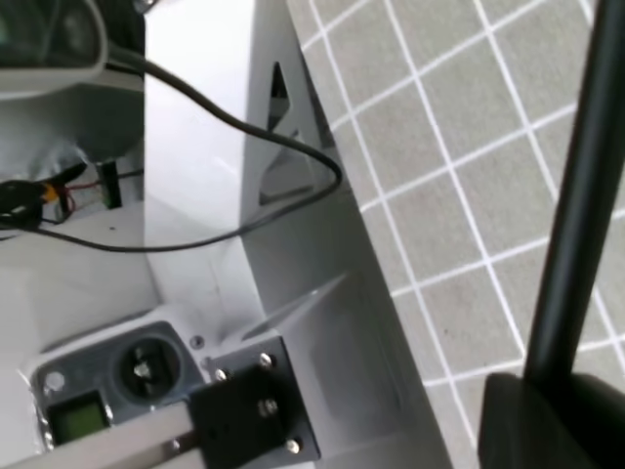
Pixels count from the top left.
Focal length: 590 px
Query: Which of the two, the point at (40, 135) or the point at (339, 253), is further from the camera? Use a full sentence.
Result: Of the point at (40, 135) and the point at (339, 253), the more distant from the viewpoint is the point at (40, 135).
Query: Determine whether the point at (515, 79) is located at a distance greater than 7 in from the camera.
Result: yes
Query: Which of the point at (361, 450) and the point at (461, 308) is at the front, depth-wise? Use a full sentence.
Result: Depth-wise, of the point at (361, 450) and the point at (461, 308), the nearer is the point at (461, 308).
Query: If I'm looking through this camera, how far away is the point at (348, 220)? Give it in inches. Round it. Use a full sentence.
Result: The estimated depth of the point at (348, 220) from the camera is 24 in.
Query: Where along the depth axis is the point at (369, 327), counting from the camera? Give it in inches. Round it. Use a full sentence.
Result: Looking through the camera, the point at (369, 327) is about 22 in away.
